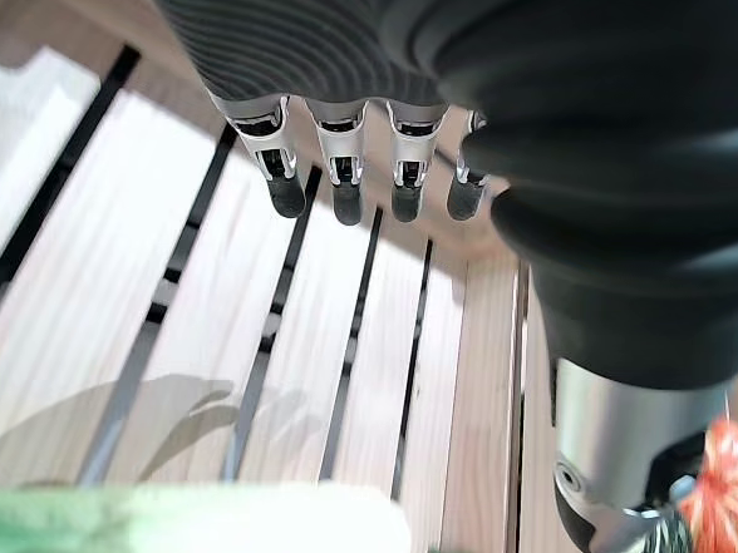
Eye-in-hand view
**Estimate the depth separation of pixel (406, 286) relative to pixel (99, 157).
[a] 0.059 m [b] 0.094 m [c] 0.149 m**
[c] 0.149 m

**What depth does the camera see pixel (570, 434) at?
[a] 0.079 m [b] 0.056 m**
[a] 0.079 m

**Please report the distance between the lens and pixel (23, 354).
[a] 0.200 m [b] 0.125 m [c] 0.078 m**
[a] 0.200 m

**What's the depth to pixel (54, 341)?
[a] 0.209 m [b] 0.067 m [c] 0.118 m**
[a] 0.209 m

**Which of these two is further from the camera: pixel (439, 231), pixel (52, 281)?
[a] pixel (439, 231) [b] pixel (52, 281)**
[a] pixel (439, 231)

